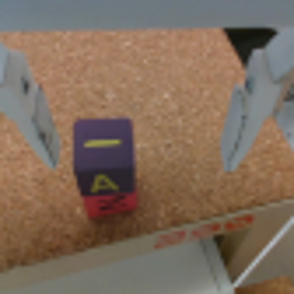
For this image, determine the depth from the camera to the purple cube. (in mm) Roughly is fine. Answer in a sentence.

Seen from the camera, the purple cube lies at a depth of 201 millimeters.

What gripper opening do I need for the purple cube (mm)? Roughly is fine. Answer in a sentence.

The purple cube is approximately 32 millimeters in width.

